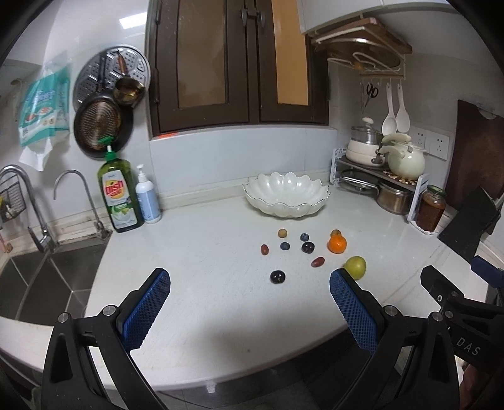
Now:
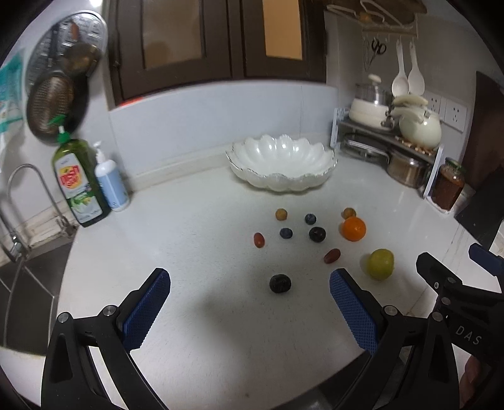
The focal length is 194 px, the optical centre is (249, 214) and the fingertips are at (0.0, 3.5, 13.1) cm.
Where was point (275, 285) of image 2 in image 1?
[274, 278]
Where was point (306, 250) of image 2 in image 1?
[299, 258]
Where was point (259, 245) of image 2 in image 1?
[264, 252]
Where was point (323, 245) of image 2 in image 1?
[312, 255]
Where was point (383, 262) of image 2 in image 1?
[356, 266]
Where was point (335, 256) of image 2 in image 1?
[320, 262]
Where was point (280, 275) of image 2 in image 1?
[278, 271]
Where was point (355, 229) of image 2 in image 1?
[337, 244]
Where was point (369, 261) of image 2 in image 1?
[345, 265]
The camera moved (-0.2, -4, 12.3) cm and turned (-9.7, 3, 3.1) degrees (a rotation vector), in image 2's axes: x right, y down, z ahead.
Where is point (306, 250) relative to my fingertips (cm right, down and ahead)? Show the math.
Match in image 1: (299, 258)
Lens distortion: small
With the camera's turn undone = (299, 258) rotated by (9.7, -3, -3.1) degrees = (289, 222)
Disparity in y = 222 - 250 = -28 px
Pixels from centre = 222 - 214 = 8 px
Depth = (focal length * move down - pixels from centre * move ahead) / disparity = (194 * (-4) - 8 * 12.3) / (-28) = (-776 - 98.4) / (-28) = -874.4 / (-28) = 31.2 cm
Right of the camera: about 9.4 cm
Down from the camera: about 6.2 cm
Offset = (right, down, depth) - fingertips = (9.4, 6.2, 31.2) - (0.0, 3.5, 13.1) = (9.4, 2.7, 18.1) cm
Between the fingers? no
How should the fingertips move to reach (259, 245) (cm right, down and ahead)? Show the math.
Match in image 1: (264, 252)
Lens distortion: small
With the camera's turn undone = (264, 252) rotated by (9.7, -3, -3.1) degrees = (255, 218)
Disparity in y = 218 - 245 = -27 px
Pixels from centre = 218 - 214 = 4 px
Depth = (focal length * move down - pixels from centre * move ahead) / disparity = (194 * (-4) - 4 * 12.3) / (-27) = (-776 - 49.2) / (-27) = -825.2 / (-27) = 30.6 cm
Right of the camera = (x - centre x) * depth / focal length = (259 - 249) * 30.6 / 194 = 1.6 cm
Down from the camera = (y - centre y) * depth / focal length = (245 - 214) * 30.6 / 194 = 4.9 cm
Offset = (right, down, depth) - fingertips = (1.6, 4.9, 30.6) - (0.0, 3.5, 13.1) = (1.6, 1.4, 17.5) cm
Between the fingers? no
